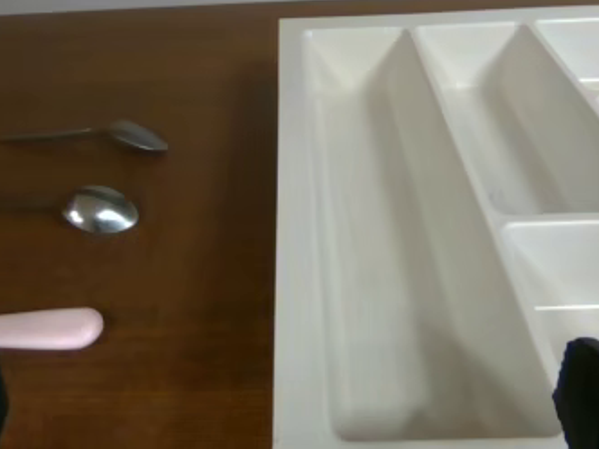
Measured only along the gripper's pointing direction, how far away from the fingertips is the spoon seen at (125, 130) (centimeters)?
29.4 cm.
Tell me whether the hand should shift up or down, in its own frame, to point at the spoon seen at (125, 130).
Down.
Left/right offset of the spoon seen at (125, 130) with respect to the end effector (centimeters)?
Left 10.8 cm.
